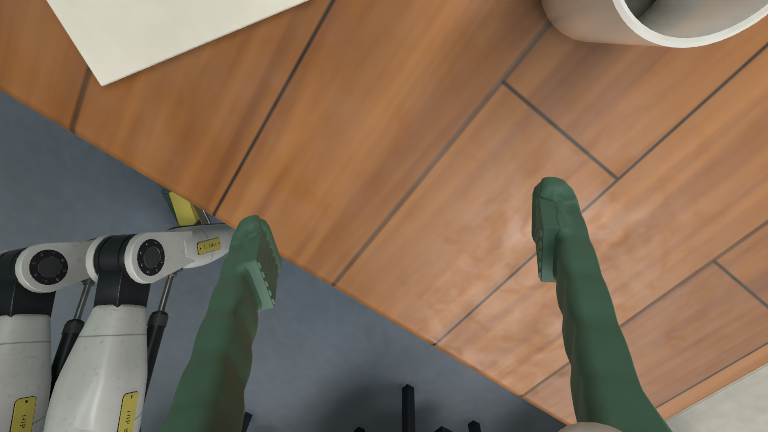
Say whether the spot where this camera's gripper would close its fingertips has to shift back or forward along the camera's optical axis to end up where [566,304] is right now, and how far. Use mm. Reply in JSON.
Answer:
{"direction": "back", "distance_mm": 75}

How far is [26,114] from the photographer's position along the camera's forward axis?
1.04 metres

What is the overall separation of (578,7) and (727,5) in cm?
6.8

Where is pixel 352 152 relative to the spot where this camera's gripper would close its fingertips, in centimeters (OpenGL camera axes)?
(-3.3, 5.7, -11.8)

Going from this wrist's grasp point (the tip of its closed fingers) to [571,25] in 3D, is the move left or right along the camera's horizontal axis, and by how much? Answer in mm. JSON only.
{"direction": "right", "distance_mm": 107}

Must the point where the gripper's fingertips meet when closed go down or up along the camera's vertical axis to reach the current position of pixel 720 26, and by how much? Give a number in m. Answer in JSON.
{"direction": "up", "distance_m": 0.094}

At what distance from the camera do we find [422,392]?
148.5 cm

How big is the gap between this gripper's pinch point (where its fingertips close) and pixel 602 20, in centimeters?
14.6

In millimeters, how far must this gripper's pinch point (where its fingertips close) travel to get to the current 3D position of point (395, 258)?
166

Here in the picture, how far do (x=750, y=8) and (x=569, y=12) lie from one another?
0.08 meters

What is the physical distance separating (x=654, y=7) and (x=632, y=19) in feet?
0.34

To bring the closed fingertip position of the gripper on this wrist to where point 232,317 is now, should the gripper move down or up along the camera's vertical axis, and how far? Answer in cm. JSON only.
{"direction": "down", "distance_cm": 2.9}

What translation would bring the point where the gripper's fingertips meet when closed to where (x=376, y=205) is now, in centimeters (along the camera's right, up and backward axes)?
(-1.4, 1.4, -13.8)

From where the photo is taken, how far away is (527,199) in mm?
305

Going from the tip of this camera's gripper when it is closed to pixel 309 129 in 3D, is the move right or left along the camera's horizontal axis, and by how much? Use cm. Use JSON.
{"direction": "left", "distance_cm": 6.7}

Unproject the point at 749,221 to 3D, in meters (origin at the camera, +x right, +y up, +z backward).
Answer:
(0.312, -0.005, -0.304)

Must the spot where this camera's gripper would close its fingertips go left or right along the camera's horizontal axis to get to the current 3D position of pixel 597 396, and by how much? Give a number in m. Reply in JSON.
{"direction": "right", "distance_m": 0.036}

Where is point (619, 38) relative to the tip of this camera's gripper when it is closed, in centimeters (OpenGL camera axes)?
(11.6, 9.8, -1.0)

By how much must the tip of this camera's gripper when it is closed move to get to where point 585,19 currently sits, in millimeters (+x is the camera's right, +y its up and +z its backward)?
(103, 112, -19)

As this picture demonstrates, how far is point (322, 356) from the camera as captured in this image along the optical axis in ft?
4.66
